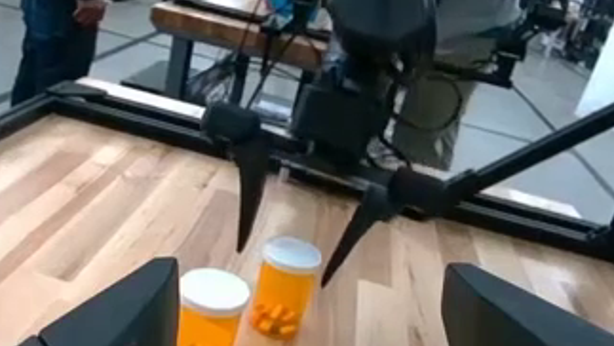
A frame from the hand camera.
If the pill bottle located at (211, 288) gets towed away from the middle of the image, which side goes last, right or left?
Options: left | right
right
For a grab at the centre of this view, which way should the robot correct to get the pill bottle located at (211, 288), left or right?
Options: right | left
left
